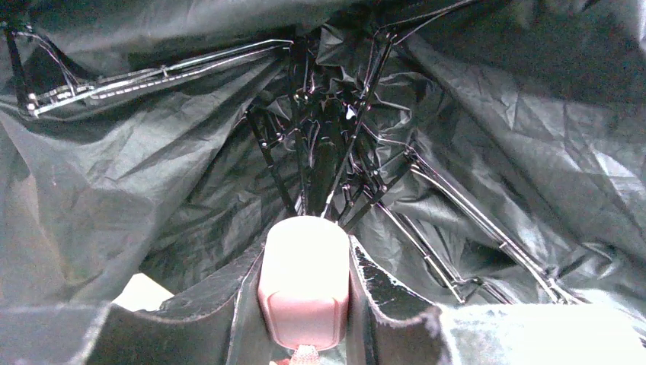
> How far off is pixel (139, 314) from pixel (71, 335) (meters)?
Roughly 0.006 meters.
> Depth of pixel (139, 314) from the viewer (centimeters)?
Roughly 3.2 centimeters.
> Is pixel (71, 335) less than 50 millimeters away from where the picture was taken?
Yes.
